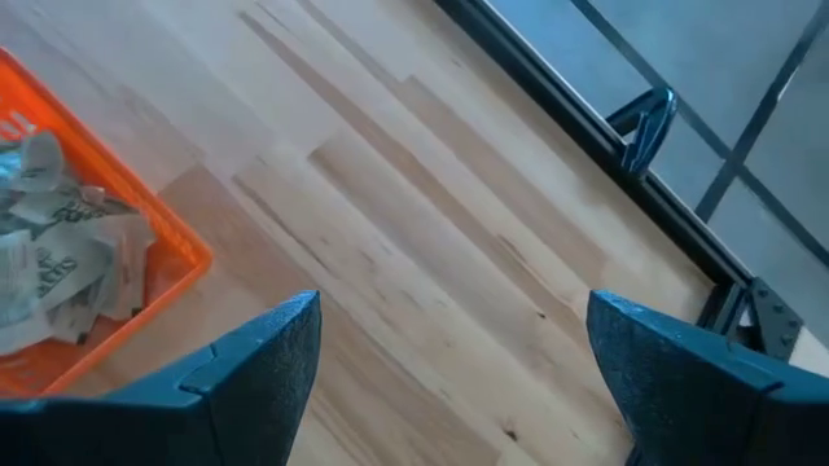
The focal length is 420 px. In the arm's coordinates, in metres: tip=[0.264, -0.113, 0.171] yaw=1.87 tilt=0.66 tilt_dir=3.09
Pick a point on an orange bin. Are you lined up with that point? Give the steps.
Orange bin: pixel (39, 370)
Where the gripper would land if lowered straight down: (365, 329)
Gap right in the picture ~ -0.177 m
Gap up in the picture ~ -0.025 m
Picture right, in the arm's axes = (cos(yaw), sin(yaw)) = (cos(1.87), sin(1.87)) = (-0.295, 0.956)
Picture up, in the arm's axes = (-sin(yaw), cos(yaw)) = (-0.956, -0.295)
Move = gap right * picture right + gap up * picture up = -0.177 * (-0.295, 0.956) + (-0.025) * (-0.956, -0.295) = (0.076, -0.162) m
New position = tip + move = (0.264, -0.113) + (0.076, -0.162) = (0.340, -0.275) m
Distance to move = sqrt(0.076**2 + (-0.162)**2) = 0.179 m
Lined up (within 0.02 m)? 0.179 >= 0.02, so no
